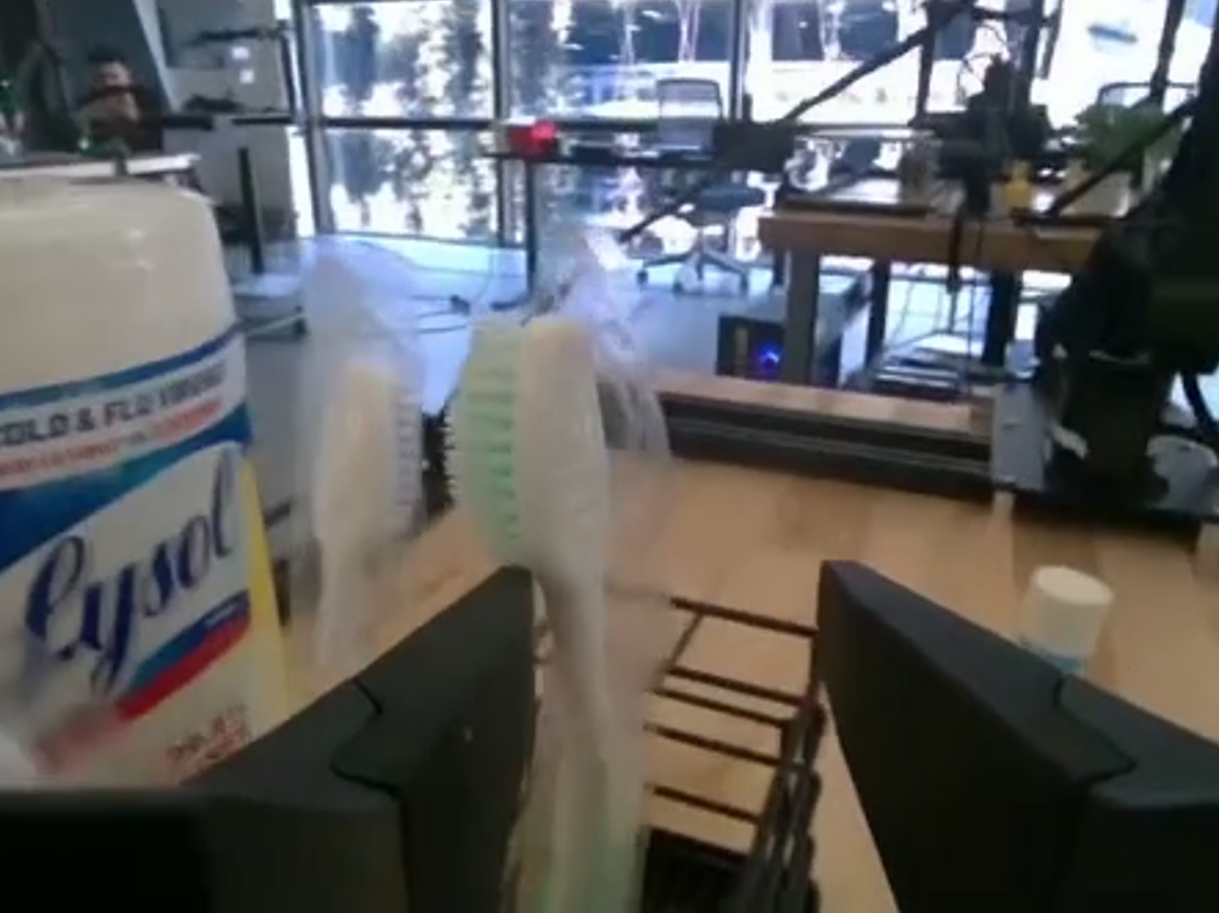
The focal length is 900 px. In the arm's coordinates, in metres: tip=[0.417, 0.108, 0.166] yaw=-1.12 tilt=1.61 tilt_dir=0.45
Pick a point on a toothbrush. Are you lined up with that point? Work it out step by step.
Toothbrush: pixel (368, 442)
Where the gripper would land if lowered straight down: below the picture
Offset right in the picture ≈ -0.047 m
Offset up in the picture ≈ 0.035 m
Picture right, in the arm's axes = (cos(yaw), sin(yaw)) = (cos(-1.12), sin(-1.12)) = (0.436, -0.900)
Picture up, in the arm's axes = (-sin(yaw), cos(yaw)) = (0.900, 0.436)
Move = offset right * picture right + offset up * picture up = -0.047 * (0.436, -0.900) + 0.035 * (0.900, 0.436) = (0.011, 0.058) m
New position = tip + move = (0.417, 0.108) + (0.011, 0.058) = (0.428, 0.166) m
Length of the move = sqrt(0.011^2 + 0.058^2) = 0.059 m
Lined up (within 0.02 m)? 0.059 >= 0.02, so no
